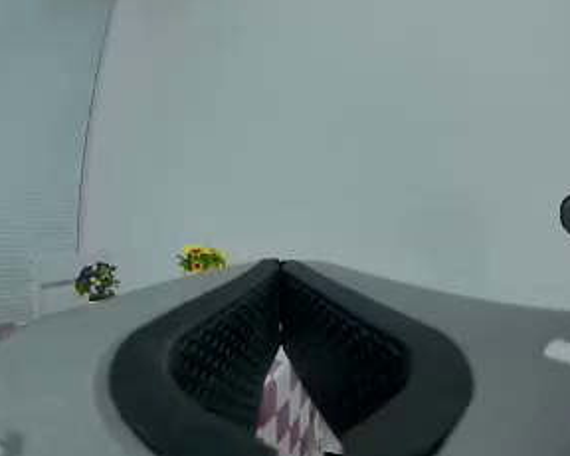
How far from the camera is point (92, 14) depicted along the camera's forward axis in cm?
99.5

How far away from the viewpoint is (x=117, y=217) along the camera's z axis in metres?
1.356

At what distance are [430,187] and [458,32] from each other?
1.826ft

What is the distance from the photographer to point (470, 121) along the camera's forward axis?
33.00 inches

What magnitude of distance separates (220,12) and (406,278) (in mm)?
1379

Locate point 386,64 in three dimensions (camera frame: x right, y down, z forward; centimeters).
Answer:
(37.1, -55.4, 90.9)

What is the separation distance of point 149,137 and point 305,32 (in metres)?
0.896

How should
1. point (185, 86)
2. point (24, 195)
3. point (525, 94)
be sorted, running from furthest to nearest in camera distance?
point (185, 86) → point (24, 195) → point (525, 94)

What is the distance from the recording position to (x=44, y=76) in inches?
35.08

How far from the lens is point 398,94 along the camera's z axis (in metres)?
0.910

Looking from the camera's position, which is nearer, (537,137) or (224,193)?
(537,137)

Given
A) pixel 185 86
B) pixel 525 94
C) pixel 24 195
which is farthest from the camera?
pixel 185 86

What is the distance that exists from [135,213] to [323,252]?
0.917m

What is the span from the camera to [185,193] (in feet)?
4.140

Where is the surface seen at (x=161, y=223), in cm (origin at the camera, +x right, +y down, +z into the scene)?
(-55.3, -0.2, 132.2)

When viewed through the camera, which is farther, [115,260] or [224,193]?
[115,260]

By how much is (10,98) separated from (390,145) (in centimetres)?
139.5

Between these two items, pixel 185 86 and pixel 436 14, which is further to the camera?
pixel 185 86

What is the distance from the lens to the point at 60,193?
3.536 feet

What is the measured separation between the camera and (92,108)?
112.8 centimetres

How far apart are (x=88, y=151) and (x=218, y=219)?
660 millimetres

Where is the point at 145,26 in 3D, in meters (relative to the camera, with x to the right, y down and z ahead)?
(-0.783, -1.038, 1.268)

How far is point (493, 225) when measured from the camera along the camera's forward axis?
857 mm
